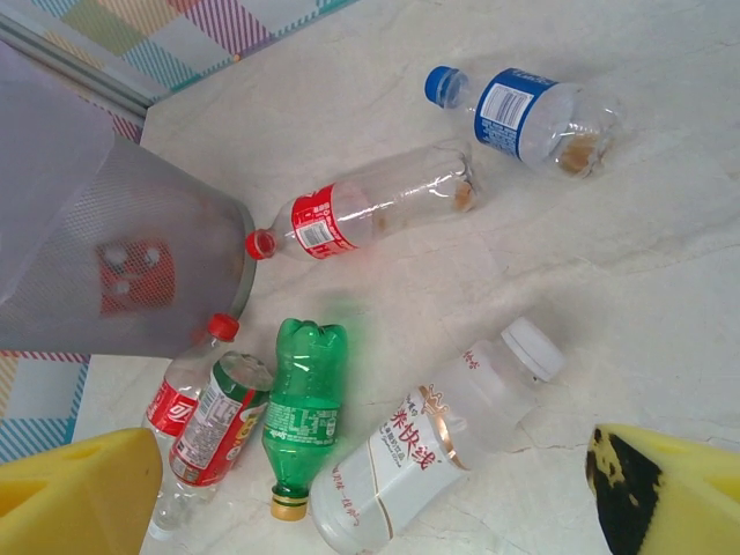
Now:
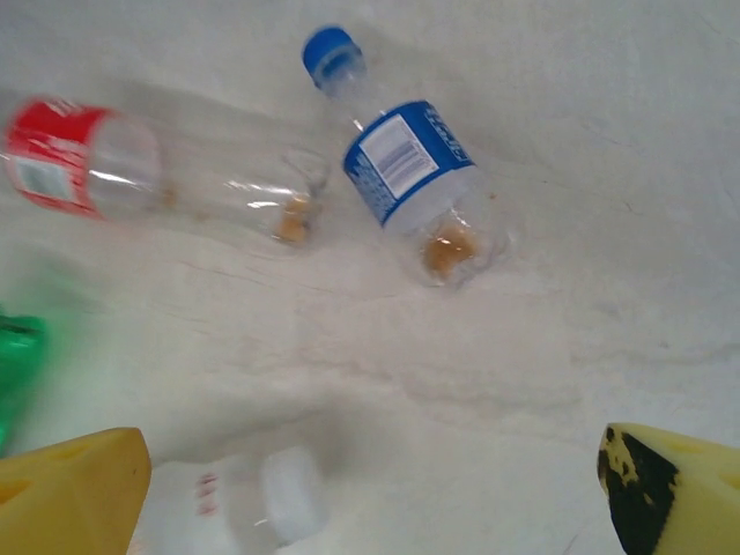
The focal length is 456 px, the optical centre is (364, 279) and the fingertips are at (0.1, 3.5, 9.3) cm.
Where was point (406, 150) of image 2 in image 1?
[508, 99]
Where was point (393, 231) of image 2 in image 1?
[533, 162]
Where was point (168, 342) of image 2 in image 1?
[414, 309]
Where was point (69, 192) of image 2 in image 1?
[331, 233]
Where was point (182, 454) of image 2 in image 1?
[445, 362]
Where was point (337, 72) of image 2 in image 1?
[448, 89]
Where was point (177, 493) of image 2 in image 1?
[449, 368]
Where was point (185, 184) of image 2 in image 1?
[387, 208]
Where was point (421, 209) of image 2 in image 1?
[540, 130]
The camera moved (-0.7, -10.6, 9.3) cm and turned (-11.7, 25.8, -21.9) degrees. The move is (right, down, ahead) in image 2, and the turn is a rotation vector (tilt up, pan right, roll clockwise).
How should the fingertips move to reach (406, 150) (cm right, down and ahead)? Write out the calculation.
In image 1: (508, 99)
Lens distortion: small
With the camera's turn undone = (508, 99) rotated by (11.7, -25.8, 21.9) degrees = (381, 31)
Parallax in y = 31 - 150 = -119 px
Pixels from centre = 31 - 279 = -248 px
Depth = (focal length · move down - pixels from centre · move ahead) / parallax = (456 · (-10.6) - (-248) · 9.3) / (-119) = (-4833.6 - (-2306.4)) / (-119) = -2527.2 / (-119) = 21.2 cm
Right of the camera = (x - centre x) · depth / focal length = (406 - 364) · 21.2 / 456 = 2.0 cm
Down from the camera = (y - centre y) · depth / focal length = (150 - 279) · 21.2 / 456 = -6.0 cm
Offset = (right, down, depth) - fingertips = (2.0, -6.0, 21.2) - (0.1, 3.5, 9.3) = (1.9, -9.5, 11.9) cm
If I closed now, would that point be between the fingertips? no
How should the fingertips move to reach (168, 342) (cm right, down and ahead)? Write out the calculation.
In image 1: (414, 309)
Lens distortion: small
With the camera's turn undone = (414, 309) rotated by (11.7, -25.8, 21.9) degrees = (209, 191)
Parallax in y = 191 - 342 = -151 px
Pixels from centre = 191 - 279 = -88 px
Depth = (focal length · move down - pixels from centre · move ahead) / parallax = (456 · (-10.6) - (-88) · 9.3) / (-151) = (-4833.6 - (-818.4)) / (-151) = -4015.2 / (-151) = 26.6 cm
Right of the camera = (x - centre x) · depth / focal length = (168 - 364) · 26.6 / 456 = -11.4 cm
Down from the camera = (y - centre y) · depth / focal length = (342 - 279) · 26.6 / 456 = 3.7 cm
Offset = (right, down, depth) - fingertips = (-11.4, 3.7, 26.6) - (0.1, 3.5, 9.3) = (-11.5, 0.2, 17.3) cm
If I closed now, would that point be between the fingertips? no
